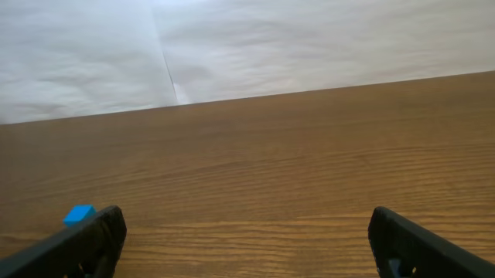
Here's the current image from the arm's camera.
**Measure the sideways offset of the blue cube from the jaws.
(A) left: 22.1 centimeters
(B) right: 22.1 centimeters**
A

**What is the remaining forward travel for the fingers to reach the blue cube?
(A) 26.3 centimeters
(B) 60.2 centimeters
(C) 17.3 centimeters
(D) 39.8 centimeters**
C

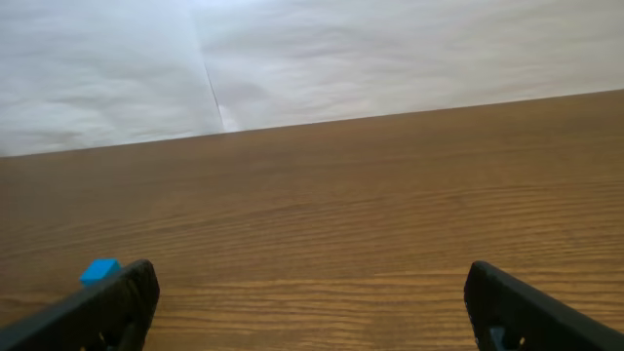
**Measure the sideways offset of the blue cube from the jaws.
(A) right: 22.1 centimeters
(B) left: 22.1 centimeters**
B

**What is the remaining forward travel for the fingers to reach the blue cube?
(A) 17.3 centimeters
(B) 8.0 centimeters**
A

